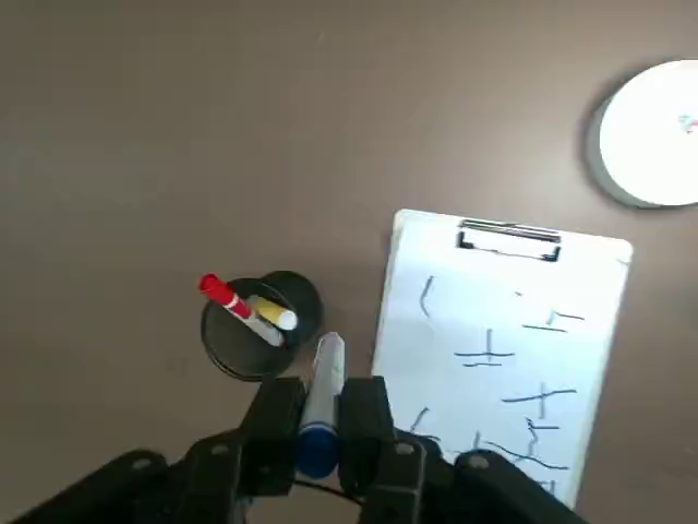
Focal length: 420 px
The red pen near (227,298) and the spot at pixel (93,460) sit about 344 mm from each other.
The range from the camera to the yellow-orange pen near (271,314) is 350 mm.
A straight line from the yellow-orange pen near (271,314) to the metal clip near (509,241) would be 235 mm long.
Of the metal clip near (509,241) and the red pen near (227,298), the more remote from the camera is the metal clip.
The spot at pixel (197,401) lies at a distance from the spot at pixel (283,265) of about 189 mm.
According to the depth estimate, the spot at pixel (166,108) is 453 mm from the camera.
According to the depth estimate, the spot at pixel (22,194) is 490 mm from the camera.
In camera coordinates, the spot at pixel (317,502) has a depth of 471 mm.
